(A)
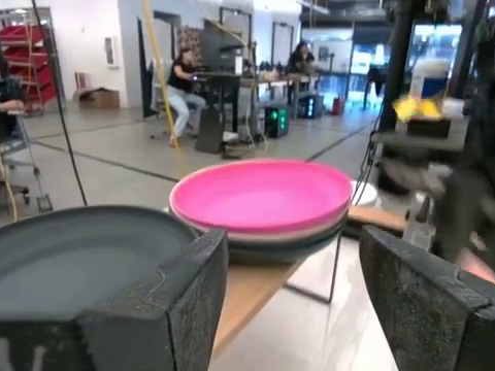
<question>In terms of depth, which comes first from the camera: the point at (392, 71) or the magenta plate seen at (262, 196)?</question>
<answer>The magenta plate seen at (262, 196)</answer>
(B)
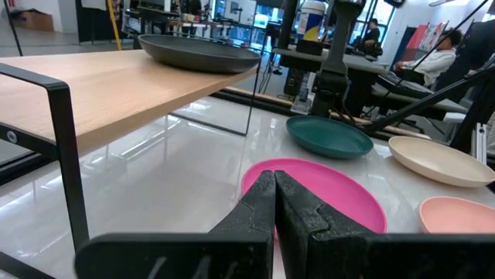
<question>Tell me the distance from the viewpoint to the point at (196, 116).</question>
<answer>61.0cm</answer>
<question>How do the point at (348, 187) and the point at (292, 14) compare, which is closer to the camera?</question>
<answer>The point at (348, 187)</answer>
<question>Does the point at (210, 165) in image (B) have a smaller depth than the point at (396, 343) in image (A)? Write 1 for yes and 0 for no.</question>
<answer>0</answer>
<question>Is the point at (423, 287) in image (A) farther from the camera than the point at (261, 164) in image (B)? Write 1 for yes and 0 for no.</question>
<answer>0</answer>
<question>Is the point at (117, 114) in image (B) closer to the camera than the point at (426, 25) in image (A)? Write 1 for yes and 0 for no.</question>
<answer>1</answer>
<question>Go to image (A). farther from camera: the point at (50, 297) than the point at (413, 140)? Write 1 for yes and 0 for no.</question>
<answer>0</answer>
